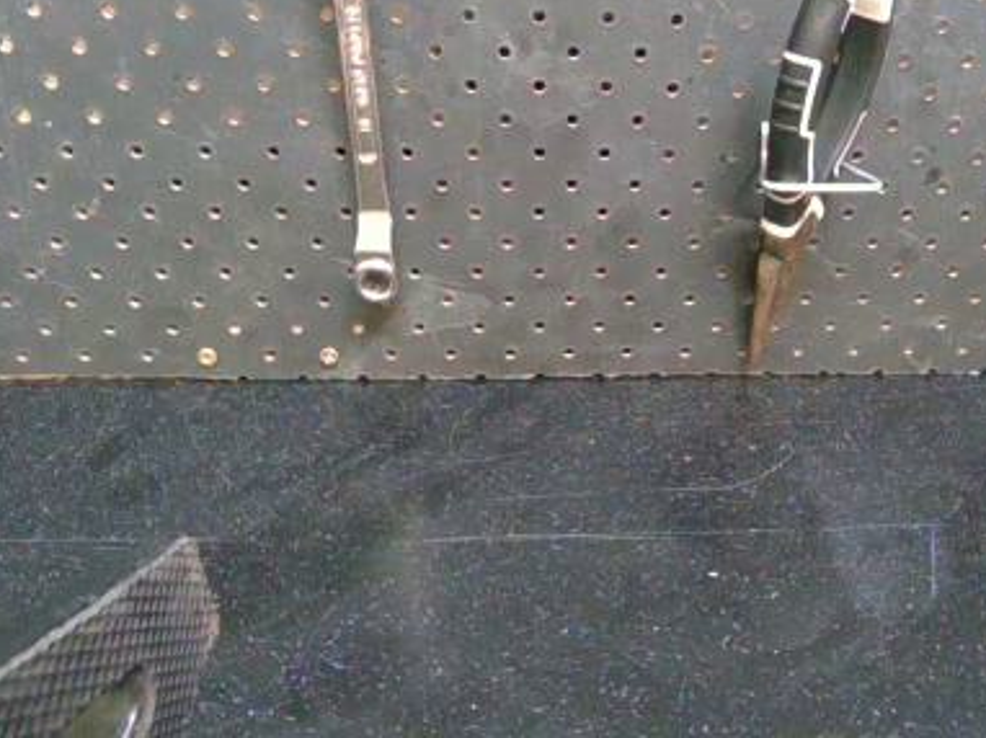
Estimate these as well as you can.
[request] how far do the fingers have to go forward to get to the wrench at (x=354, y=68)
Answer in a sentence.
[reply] In the pointing direction, the distance still to close between the jaws and the wrench at (x=354, y=68) is 23 cm.
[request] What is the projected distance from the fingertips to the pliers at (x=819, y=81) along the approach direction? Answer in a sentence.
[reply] Ignoring sideways offset, the pliers at (x=819, y=81) is ahead of the fingertips along the tool axis by 22 cm.
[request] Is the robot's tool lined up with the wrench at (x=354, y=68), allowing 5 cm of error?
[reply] No.
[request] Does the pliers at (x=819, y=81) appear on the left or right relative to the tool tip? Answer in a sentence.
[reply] In the photo, the pliers at (x=819, y=81) is found to the right of the gripper.
